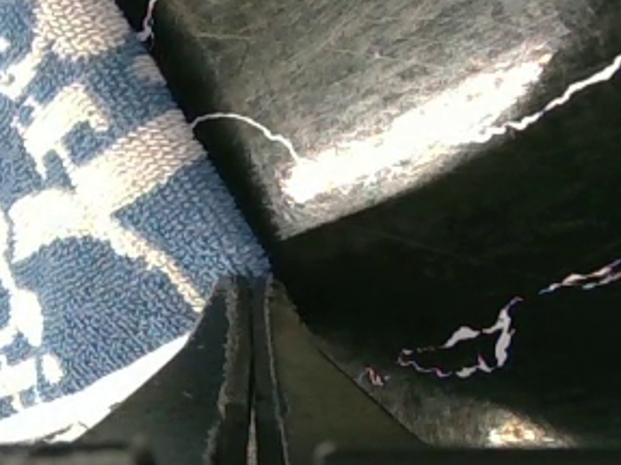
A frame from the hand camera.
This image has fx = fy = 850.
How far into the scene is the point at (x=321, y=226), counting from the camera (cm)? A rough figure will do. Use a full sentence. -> The distance between the lens and the point at (x=321, y=226) is 14 cm.
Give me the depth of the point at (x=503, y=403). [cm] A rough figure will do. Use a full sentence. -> The distance from the camera to the point at (x=503, y=403) is 14 cm.
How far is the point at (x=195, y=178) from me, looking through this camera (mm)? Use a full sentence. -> The distance between the lens and the point at (x=195, y=178) is 147 mm.
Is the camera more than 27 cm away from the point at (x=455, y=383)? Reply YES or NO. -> NO
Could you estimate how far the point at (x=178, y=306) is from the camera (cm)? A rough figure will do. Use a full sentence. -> The point at (x=178, y=306) lies at roughly 15 cm from the camera.
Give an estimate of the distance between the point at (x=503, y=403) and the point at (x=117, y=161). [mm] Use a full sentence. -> The straight-line distance between the point at (x=503, y=403) and the point at (x=117, y=161) is 76 mm.
